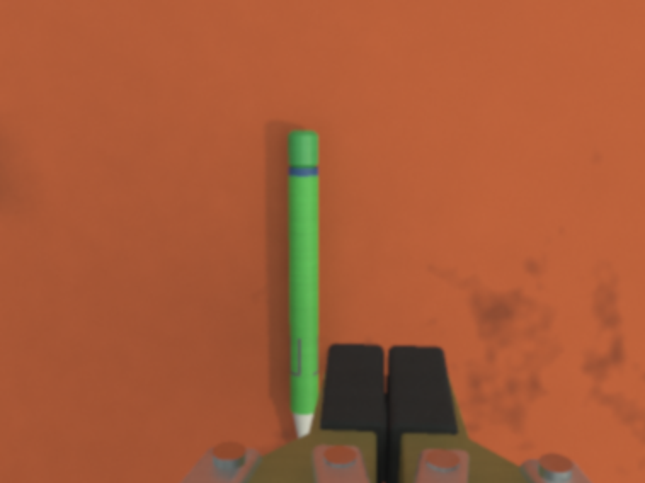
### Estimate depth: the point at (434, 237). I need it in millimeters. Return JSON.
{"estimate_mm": 237}

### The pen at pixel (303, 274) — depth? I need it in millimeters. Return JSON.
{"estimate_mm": 230}

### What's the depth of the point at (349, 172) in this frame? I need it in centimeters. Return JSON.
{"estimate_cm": 23.4}

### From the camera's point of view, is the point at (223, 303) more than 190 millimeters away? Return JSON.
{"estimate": true}

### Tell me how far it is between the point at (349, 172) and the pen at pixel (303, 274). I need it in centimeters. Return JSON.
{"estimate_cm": 3.1}

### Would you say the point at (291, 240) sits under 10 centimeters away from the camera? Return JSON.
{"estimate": false}

